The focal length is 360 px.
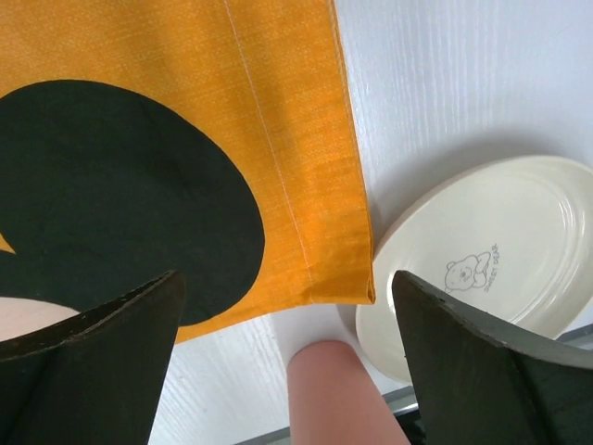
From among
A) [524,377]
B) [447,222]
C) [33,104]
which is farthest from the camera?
[447,222]

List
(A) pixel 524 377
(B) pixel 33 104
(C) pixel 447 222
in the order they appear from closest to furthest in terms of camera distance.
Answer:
(A) pixel 524 377
(B) pixel 33 104
(C) pixel 447 222

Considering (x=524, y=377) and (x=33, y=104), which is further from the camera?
(x=33, y=104)

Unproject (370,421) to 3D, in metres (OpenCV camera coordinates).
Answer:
(0.045, 0.120, 0.222)

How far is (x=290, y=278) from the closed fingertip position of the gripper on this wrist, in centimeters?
9.7

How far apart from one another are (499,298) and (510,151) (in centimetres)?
13.0

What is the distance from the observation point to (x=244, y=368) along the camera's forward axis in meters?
0.285

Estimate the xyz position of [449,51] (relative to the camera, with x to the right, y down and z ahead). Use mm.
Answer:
(83, -94, 194)

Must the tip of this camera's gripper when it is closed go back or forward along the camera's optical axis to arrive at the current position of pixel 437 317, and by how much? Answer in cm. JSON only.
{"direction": "back", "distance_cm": 4.5}

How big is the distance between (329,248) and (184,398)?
0.174m

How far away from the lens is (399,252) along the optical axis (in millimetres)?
251

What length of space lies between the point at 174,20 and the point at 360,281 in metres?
0.174

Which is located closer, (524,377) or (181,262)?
(524,377)

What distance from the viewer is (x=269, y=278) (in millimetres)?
241

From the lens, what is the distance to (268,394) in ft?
1.005

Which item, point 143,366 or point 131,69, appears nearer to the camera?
point 143,366

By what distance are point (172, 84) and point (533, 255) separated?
28.3cm

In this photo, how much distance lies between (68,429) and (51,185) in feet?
0.502

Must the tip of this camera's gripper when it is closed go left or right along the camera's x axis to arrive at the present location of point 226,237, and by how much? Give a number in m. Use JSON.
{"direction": "left", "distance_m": 0.039}

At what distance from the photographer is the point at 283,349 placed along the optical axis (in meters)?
0.283

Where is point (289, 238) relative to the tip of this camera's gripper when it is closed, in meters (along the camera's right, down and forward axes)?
(-0.001, -0.012, 0.080)

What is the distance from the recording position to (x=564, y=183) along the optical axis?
0.803 ft

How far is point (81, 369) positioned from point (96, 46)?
0.147m

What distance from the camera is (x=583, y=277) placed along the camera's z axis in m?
0.291

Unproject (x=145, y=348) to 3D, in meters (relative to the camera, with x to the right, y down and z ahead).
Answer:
(-0.046, 0.037, 0.108)

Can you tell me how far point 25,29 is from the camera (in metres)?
0.154

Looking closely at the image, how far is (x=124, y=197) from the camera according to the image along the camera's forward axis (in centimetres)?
19.7
